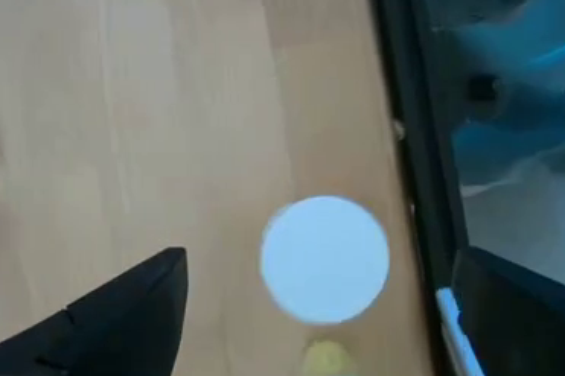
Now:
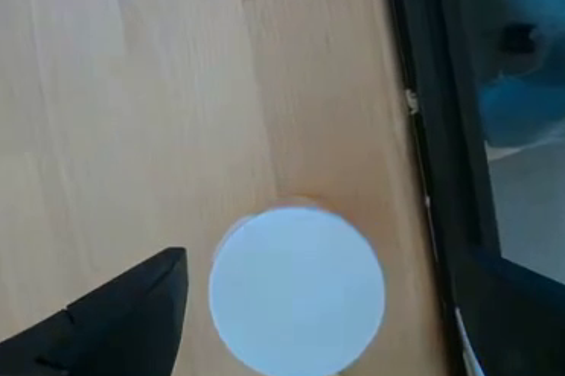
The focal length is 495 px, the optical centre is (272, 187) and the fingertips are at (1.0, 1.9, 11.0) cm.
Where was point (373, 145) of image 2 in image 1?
[371, 163]
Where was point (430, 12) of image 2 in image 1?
[413, 61]
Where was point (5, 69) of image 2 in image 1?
[77, 98]
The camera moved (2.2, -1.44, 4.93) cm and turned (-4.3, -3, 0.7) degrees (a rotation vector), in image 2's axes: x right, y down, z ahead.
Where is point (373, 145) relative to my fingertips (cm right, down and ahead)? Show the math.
In image 1: (371, 163)
Lens distortion: small
Corrected for the turn = (371, 163) rotated by (4.3, 3, -0.7) degrees = (398, 124)
Disparity in x = 398 − 373 = 25 px
Pixels from centre = 398 − 272 = 126 px
Depth = (focal length × move right − pixels from centre × move ahead) ÷ disparity = (495 × 2.2 − 126 × 4.93) ÷ 25 = (1089 − 621.18) ÷ 25 = 467.82 ÷ 25 = 18.7 cm
Right of the camera = (x − centre x) × depth ÷ focal length = (373 − 272) × 18.7 ÷ 495 = 3.8 cm
Down from the camera = (y − centre y) × depth ÷ focal length = (145 − 187) × 18.7 ÷ 495 = -1.6 cm
Offset = (right, down, depth) − fingertips = (3.8, -1.6, 18.7) − (1.0, 1.9, 11.0) = (2.8, -3.5, 7.7) cm
Between the fingers? no
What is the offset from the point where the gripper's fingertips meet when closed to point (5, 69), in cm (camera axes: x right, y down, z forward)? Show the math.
In image 1: (77, 98)
Lens distortion: small
Corrected for the turn = (77, 98) rotated by (4.3, 3, -0.7) degrees = (102, 63)
Disparity in x = 102 − 5 = 97 px
Pixels from centre = 102 − 272 = -170 px
Depth = (focal length × move right − pixels from centre × move ahead) ÷ disparity = (495 × 2.2 − (-170) × 4.93) ÷ 97 = (1089 − (-838.1)) ÷ 97 = 1927.1 ÷ 97 = 19.9 cm
Right of the camera = (x − centre x) × depth ÷ focal length = (5 − 272) × 19.9 ÷ 495 = -10.7 cm
Down from the camera = (y − centre y) × depth ÷ focal length = (69 − 187) × 19.9 ÷ 495 = -4.7 cm
Offset = (right, down, depth) − fingertips = (-10.7, -4.7, 19.9) − (1.0, 1.9, 11.0) = (-11.7, -6.6, 8.9) cm
Between the fingers? no
